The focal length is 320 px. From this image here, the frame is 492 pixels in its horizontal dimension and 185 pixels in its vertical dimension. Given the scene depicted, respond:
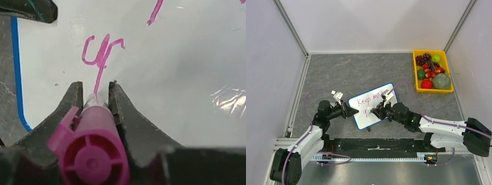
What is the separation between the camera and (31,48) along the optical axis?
233 millimetres

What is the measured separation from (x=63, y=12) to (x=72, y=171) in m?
0.15

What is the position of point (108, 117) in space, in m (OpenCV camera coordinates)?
(-0.005, 0.007, 0.097)

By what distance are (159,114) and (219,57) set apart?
5.6 centimetres

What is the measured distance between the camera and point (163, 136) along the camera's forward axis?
90 mm

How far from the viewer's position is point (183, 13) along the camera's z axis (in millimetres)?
172

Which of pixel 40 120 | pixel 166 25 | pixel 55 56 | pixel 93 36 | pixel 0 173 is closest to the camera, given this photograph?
pixel 0 173

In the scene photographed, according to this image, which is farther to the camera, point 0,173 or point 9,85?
point 9,85

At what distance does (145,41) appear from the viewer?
0.19 metres

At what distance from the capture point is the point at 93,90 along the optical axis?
0.739 feet

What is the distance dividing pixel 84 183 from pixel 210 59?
12.3 centimetres

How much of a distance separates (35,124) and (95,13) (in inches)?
4.81

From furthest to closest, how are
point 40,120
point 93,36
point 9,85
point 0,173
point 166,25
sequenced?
point 9,85 > point 40,120 > point 93,36 > point 166,25 > point 0,173

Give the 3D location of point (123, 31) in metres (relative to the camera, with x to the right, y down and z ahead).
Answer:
(0.000, -0.038, 0.193)

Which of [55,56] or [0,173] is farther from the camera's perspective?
[55,56]

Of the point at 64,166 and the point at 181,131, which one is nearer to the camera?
the point at 64,166

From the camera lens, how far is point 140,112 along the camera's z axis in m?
0.21

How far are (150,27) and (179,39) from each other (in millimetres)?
18

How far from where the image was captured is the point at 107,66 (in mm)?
211

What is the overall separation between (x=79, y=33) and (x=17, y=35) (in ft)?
0.19

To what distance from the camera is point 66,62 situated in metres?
0.23

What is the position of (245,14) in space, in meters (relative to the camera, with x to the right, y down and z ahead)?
(0.061, -0.039, 0.158)

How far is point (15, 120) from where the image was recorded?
0.32 m
